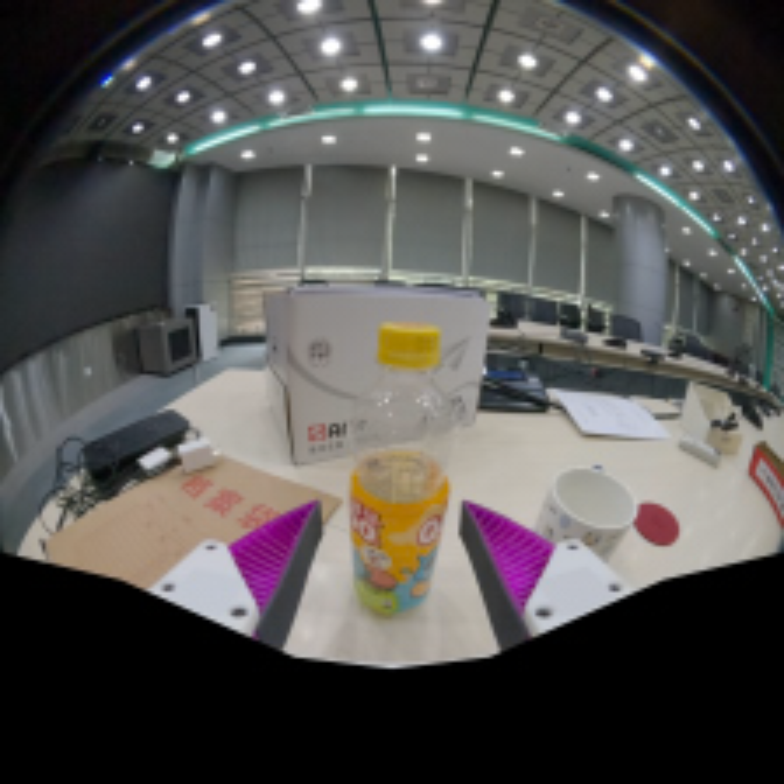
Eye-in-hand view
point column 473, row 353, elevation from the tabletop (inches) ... 5.3
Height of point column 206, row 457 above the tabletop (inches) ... 0.8
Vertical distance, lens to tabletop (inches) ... 9.1
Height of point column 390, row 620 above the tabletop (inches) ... 0.0
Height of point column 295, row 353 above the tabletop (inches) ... 6.1
